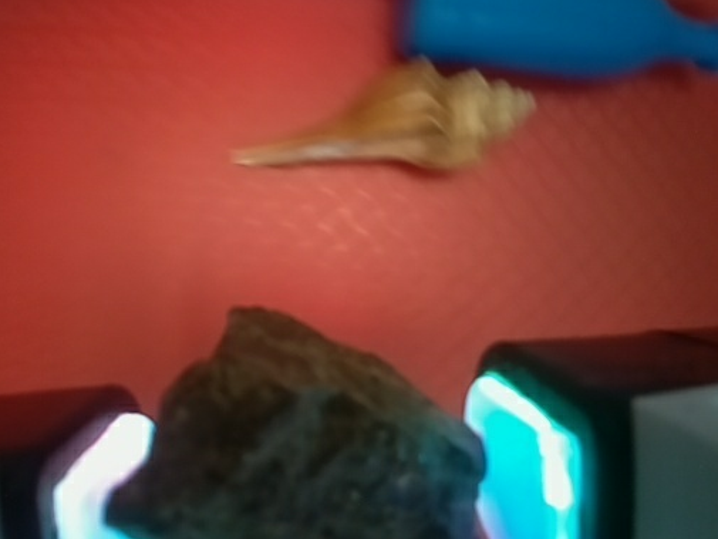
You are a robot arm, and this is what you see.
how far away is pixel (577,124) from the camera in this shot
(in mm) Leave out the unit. 162
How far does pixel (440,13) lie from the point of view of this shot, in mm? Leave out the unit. 125
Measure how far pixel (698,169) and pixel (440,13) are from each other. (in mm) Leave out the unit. 115
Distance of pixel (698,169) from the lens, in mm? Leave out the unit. 170
